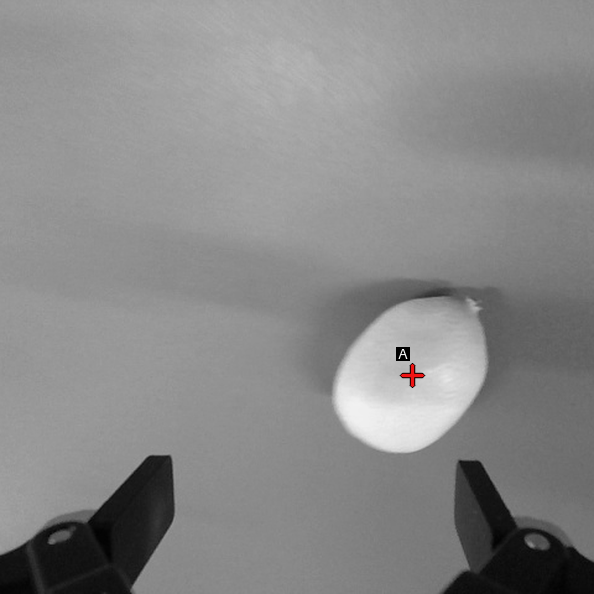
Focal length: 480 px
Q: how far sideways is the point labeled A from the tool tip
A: Right: 4.0 cm.
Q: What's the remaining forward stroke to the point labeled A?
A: 5.4 cm.
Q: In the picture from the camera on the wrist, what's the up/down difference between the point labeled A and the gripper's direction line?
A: Up: 2.5 cm.
